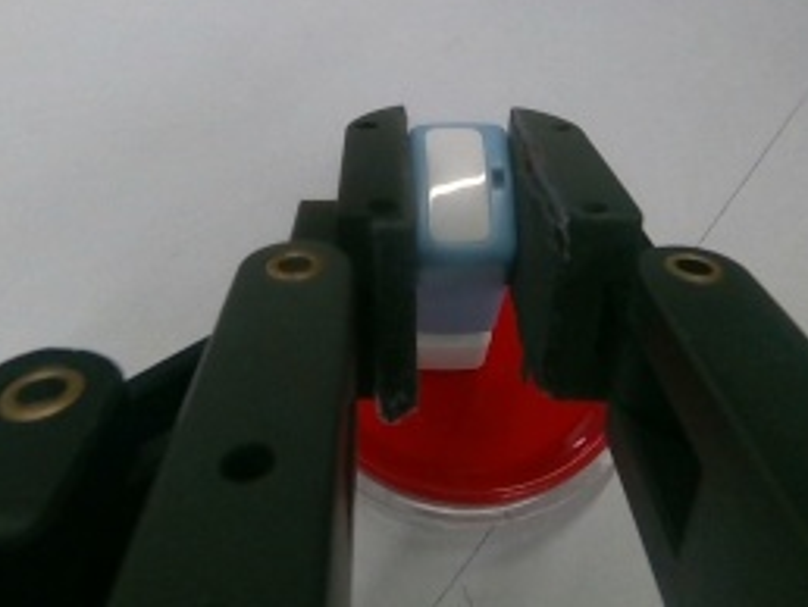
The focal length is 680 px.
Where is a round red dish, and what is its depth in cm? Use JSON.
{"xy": [490, 442], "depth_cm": 13.1}
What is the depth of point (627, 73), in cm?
19.5
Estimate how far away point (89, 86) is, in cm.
18.4
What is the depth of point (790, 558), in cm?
4.8
